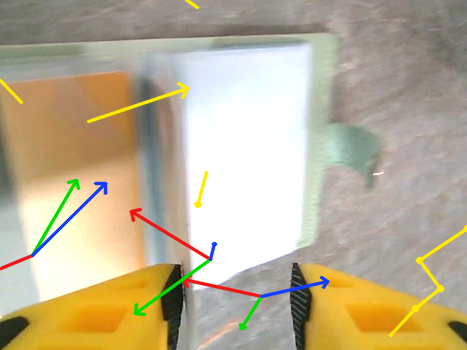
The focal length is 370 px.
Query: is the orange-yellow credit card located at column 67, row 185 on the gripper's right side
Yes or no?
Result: no
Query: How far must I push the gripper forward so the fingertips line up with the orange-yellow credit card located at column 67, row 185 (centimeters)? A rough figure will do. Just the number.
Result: 3
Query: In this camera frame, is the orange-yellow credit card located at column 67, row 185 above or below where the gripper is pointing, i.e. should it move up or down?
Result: up
